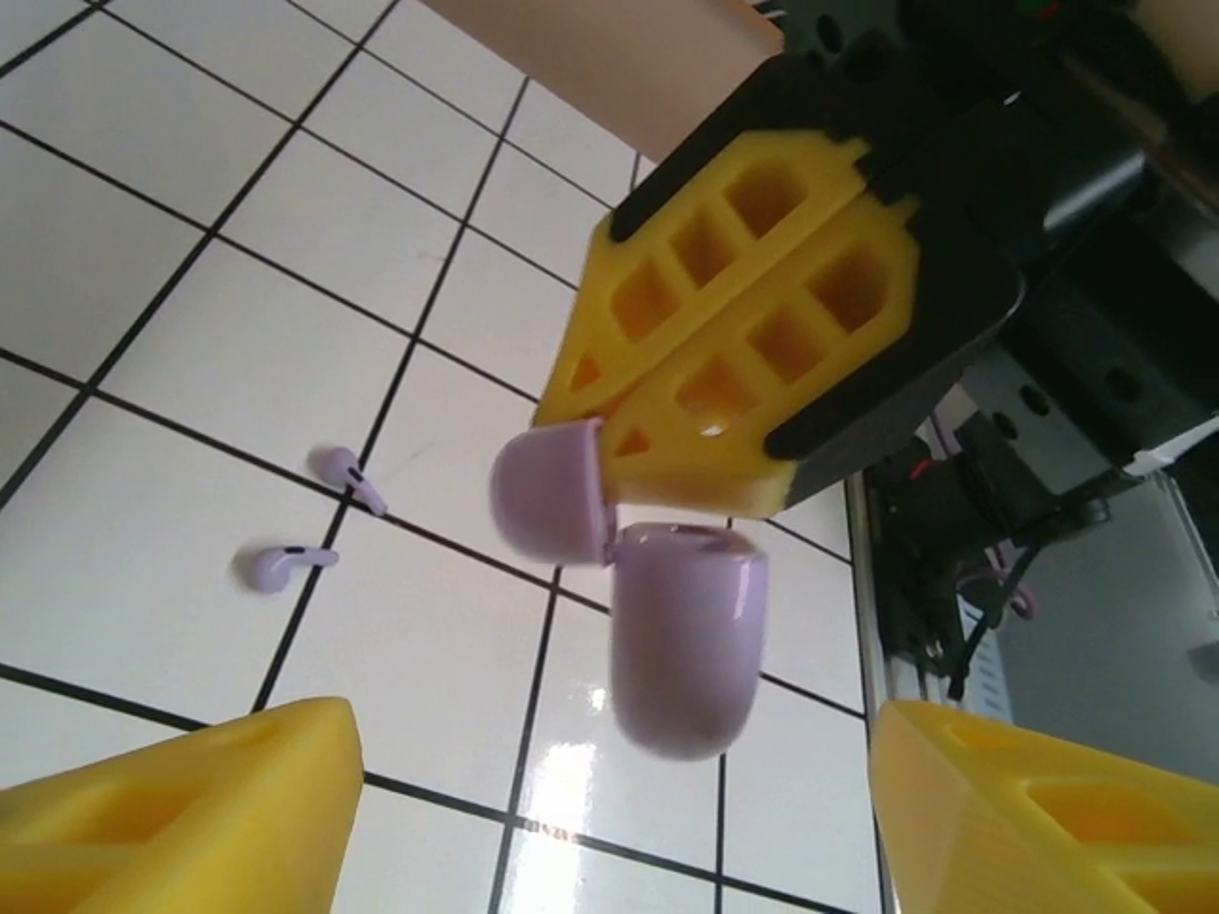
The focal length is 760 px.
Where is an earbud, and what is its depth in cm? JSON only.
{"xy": [339, 467], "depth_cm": 30.4}
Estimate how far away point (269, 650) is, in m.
0.265
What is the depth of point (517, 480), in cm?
10.8
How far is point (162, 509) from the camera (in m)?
0.269
